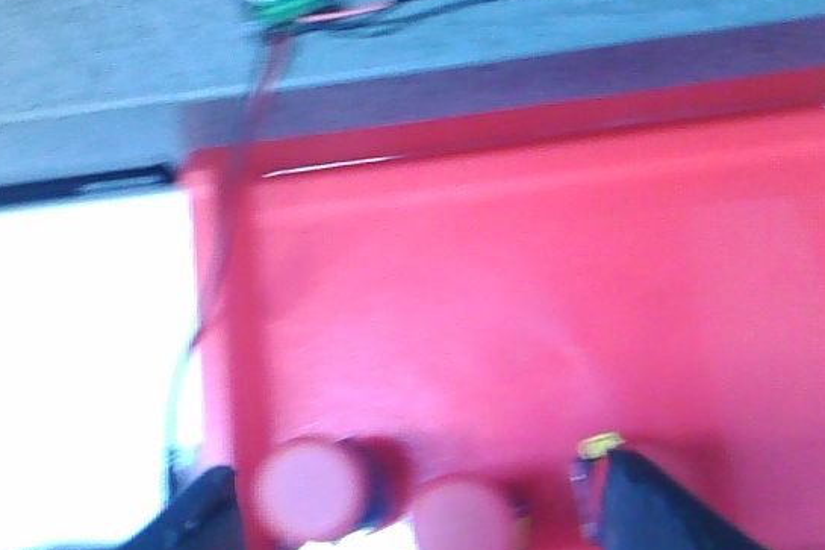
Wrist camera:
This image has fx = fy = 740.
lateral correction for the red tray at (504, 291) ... right
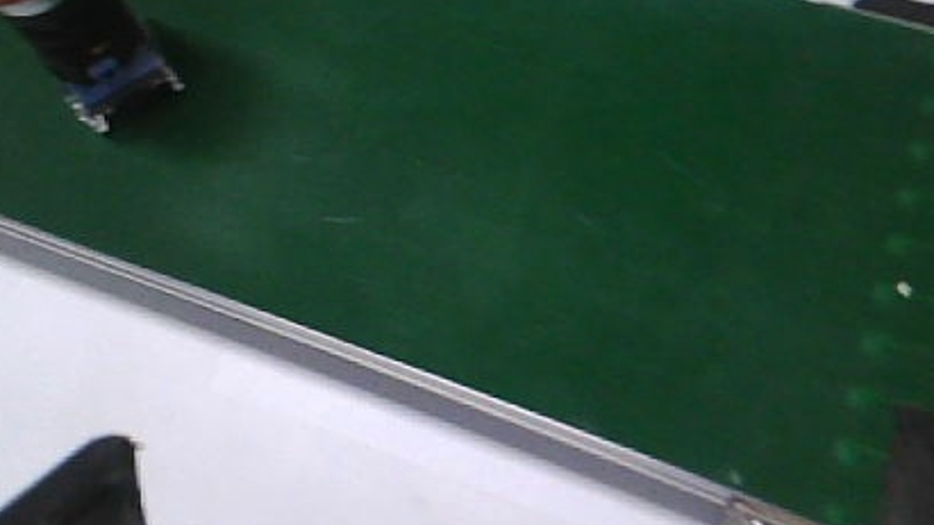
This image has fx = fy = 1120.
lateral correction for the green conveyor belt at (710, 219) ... right
